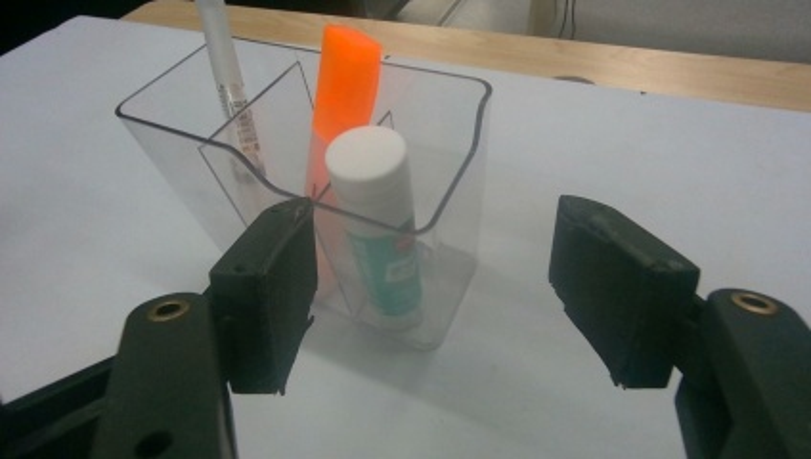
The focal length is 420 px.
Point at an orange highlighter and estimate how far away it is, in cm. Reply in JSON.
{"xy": [350, 50], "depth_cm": 13.8}
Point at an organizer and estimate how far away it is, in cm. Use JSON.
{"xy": [431, 102], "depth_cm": 15.9}
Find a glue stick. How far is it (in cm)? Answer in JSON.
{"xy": [368, 159], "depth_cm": 12.7}
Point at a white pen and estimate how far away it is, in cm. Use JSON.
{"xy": [232, 77], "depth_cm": 17.9}
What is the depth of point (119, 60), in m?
0.41
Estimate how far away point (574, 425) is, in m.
0.17
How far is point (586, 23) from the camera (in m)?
1.69
